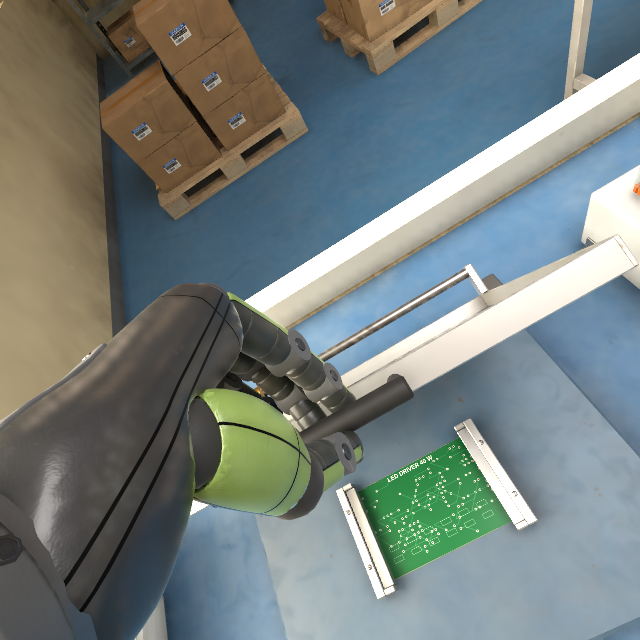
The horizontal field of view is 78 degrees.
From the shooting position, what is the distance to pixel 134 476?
0.072 meters

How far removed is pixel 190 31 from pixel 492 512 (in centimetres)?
229.1

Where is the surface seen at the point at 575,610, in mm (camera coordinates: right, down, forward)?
(241, 274, 373)

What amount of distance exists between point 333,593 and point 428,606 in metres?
0.108

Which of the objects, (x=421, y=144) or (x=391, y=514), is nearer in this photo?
(x=391, y=514)

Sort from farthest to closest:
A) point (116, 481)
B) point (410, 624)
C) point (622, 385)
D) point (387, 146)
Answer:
point (387, 146) → point (622, 385) → point (410, 624) → point (116, 481)

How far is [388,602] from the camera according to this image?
434mm

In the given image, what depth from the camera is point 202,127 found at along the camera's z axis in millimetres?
2264

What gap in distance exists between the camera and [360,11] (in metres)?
2.183

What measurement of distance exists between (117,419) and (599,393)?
1.834 ft

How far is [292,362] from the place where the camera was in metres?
0.168

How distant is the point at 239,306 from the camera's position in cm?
14.6

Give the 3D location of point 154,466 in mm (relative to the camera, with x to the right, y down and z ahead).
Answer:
(-32, 28, 75)

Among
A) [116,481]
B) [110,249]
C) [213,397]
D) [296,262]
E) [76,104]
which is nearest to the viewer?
[116,481]

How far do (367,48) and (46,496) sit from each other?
276.7 centimetres

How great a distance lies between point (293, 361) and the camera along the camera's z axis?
168mm

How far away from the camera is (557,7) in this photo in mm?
2030

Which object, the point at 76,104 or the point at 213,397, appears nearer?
the point at 213,397

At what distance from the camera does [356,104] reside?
232.9 centimetres

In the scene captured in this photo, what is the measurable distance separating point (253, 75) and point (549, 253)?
2.073 m

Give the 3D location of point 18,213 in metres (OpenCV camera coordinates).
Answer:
(-1.462, -0.516, 1.919)

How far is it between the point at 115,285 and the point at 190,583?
2126 mm

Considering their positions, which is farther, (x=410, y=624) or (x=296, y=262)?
(x=296, y=262)
